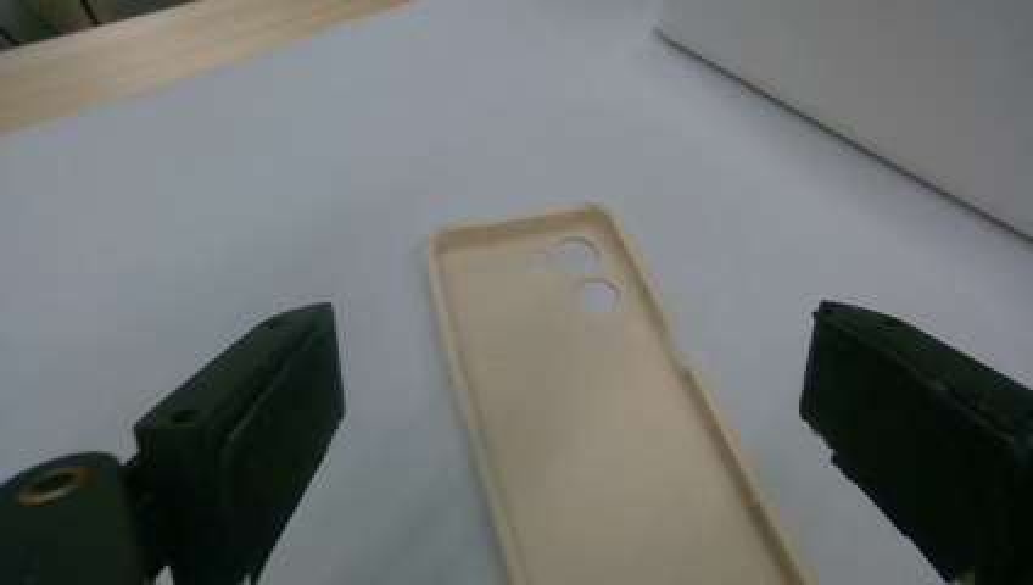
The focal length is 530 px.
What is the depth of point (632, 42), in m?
0.313
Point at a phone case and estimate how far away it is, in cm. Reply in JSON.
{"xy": [629, 505], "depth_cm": 16.4}
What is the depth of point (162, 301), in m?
0.184
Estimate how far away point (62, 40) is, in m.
0.289
